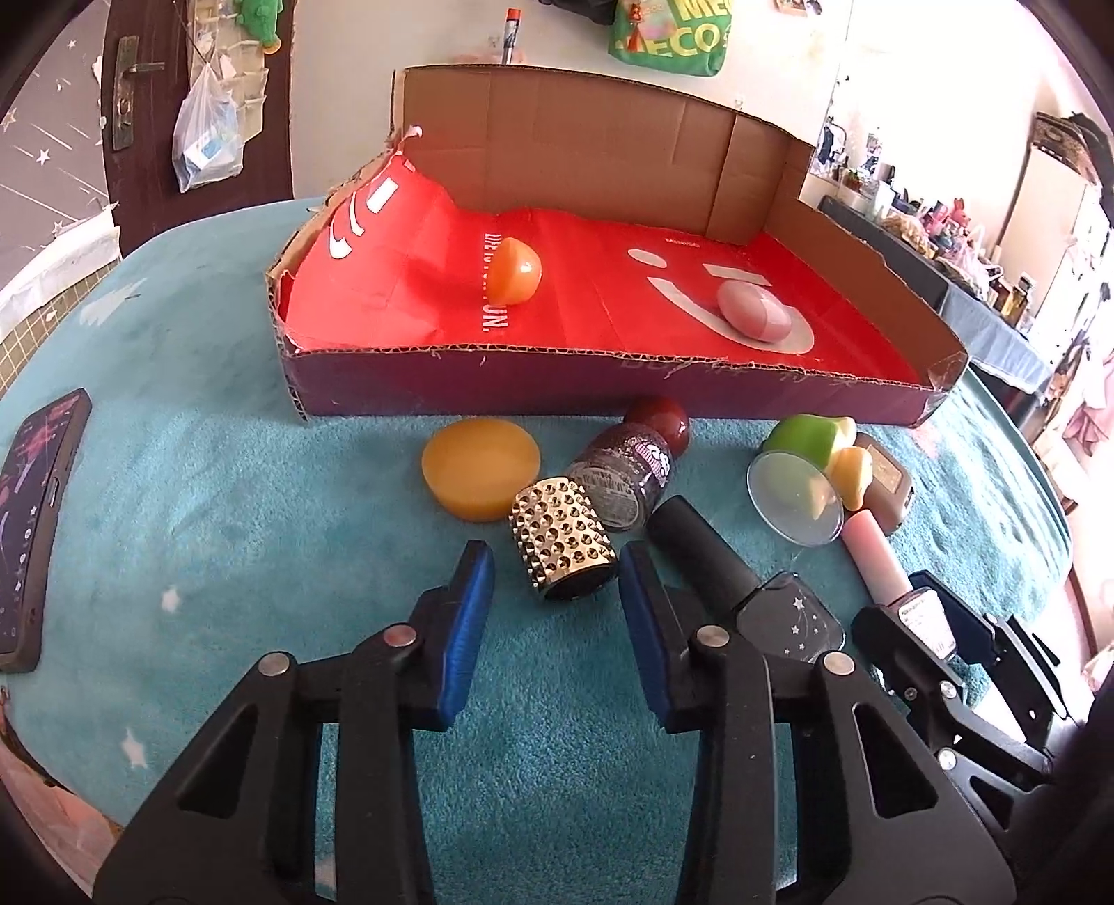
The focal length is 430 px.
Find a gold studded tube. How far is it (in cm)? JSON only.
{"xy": [566, 551], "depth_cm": 10.9}
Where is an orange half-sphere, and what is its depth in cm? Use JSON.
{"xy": [516, 265], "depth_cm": 20.4}
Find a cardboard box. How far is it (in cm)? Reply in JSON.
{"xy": [512, 136], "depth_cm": 28.3}
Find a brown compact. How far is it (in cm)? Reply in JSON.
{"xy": [891, 491], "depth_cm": 14.8}
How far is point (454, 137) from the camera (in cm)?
27.6
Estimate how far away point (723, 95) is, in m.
0.920
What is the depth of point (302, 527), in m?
0.122
